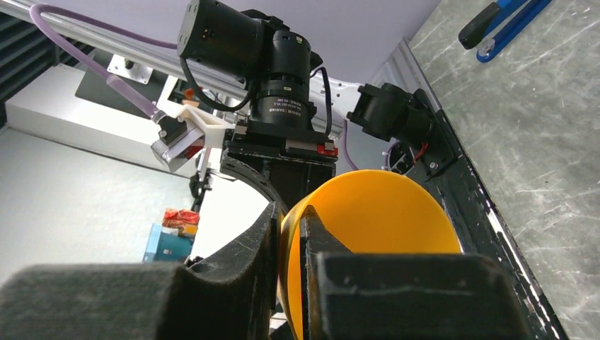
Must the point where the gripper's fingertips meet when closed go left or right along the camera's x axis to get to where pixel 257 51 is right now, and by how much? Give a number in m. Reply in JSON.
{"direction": "left", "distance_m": 0.037}

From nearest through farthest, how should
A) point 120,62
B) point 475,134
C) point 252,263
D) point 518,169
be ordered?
point 252,263
point 518,169
point 475,134
point 120,62

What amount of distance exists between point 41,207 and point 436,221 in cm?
358.4

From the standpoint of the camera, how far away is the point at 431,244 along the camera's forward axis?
0.158 m

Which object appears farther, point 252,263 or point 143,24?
point 143,24

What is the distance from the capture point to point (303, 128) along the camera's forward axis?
277mm

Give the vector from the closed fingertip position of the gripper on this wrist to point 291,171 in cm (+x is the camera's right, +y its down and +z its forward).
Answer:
(-0.6, -1.6, 12.2)

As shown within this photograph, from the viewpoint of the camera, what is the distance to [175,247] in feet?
8.953

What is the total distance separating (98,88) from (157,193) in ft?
8.117

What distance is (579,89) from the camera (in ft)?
1.145

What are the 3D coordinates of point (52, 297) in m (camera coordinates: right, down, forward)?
(-0.026, 0.013, 0.031)

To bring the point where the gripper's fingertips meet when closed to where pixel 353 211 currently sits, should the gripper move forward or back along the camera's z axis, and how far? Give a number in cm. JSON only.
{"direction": "forward", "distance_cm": 2.1}

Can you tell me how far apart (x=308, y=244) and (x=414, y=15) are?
741 millimetres

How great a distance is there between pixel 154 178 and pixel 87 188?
1.973ft

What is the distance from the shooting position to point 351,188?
0.160 metres

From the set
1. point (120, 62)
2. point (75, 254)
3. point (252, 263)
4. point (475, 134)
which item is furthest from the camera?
point (75, 254)

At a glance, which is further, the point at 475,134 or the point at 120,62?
the point at 120,62

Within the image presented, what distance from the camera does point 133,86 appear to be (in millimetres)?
916

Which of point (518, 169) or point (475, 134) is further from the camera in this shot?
point (475, 134)

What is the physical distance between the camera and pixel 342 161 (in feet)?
2.744

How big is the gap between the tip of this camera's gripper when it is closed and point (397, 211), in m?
0.058

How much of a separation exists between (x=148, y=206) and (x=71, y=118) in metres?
1.154

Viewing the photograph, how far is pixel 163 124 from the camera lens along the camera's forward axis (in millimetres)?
244

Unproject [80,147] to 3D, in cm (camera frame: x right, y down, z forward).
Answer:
(-235.5, -21.7, 317.7)

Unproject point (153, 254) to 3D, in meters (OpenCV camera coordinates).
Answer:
(-1.310, 0.740, 2.623)

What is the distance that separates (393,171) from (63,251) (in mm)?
3089

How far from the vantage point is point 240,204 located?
10.026 feet
